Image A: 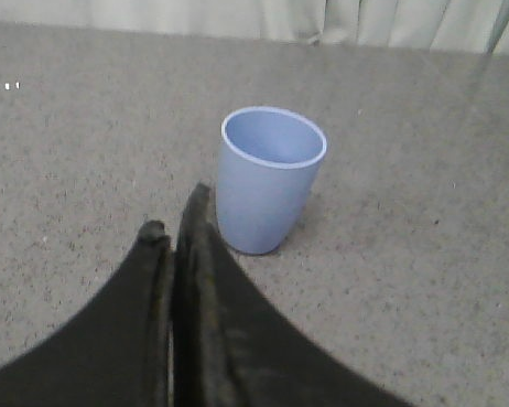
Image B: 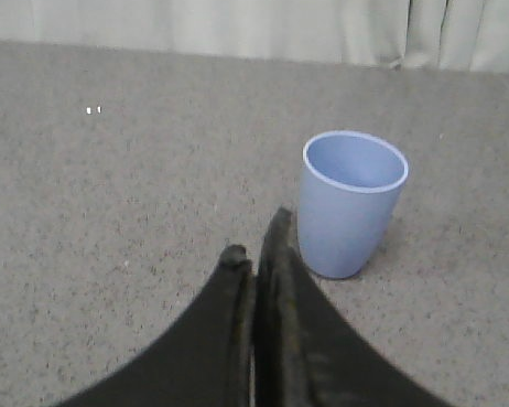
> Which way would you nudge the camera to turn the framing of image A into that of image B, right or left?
Left.
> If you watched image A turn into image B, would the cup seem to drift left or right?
Right.
